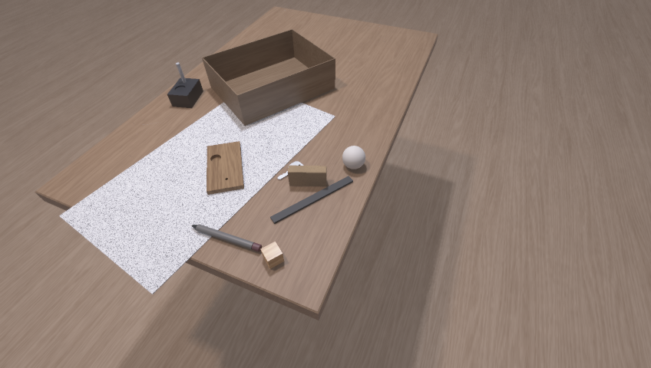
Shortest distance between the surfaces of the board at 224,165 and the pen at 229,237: 0.06 metres
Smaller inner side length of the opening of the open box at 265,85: 0.17 metres
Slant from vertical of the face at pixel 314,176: 1 deg
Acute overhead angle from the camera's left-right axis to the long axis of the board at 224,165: 77 deg
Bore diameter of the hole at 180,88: 0.02 metres
